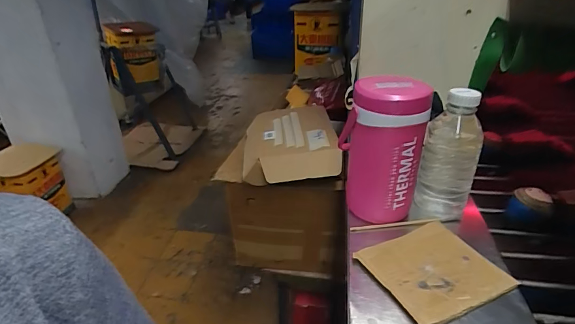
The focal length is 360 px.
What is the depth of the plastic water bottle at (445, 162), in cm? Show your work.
Endpoints: (464, 88), (437, 219)
Actual size ≈ 23.2 cm
Size in pixels = sqrt((464 - 437)^2 + (219 - 88)^2) = 134 px
Distance = focal length * actual size / size in pixels = 360 * 23.2 / 134 = 62.3 cm
